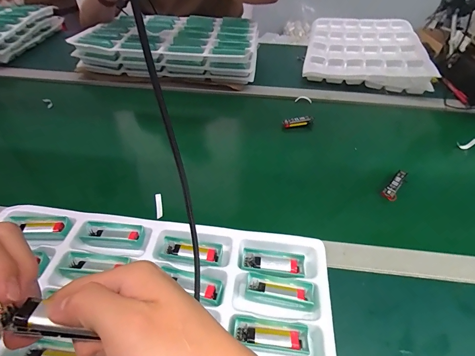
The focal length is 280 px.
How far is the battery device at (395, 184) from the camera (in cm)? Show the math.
Edge pixels: (405, 171), (387, 199)
Physical size ≈ 5.7 cm
Apparent size = √((405 − 387)² + (199 − 171)²) = 33 px
Distance = focal length × physical size / apparent size = 280 × 5.7 / 33 = 48.4 cm
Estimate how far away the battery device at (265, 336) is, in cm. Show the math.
Edge pixels: (236, 333), (301, 341)
Physical size ≈ 7.1 cm
Apparent size = √((301 − 236)² + (341 − 333)²) = 65 px
Distance = focal length × physical size / apparent size = 280 × 7.1 / 65 = 30.6 cm
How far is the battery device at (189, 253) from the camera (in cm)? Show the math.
Edge pixels: (167, 248), (218, 256)
Physical size ≈ 6.9 cm
Apparent size = √((218 − 167)² + (256 − 248)²) = 52 px
Distance = focal length × physical size / apparent size = 280 × 6.9 / 52 = 37.2 cm
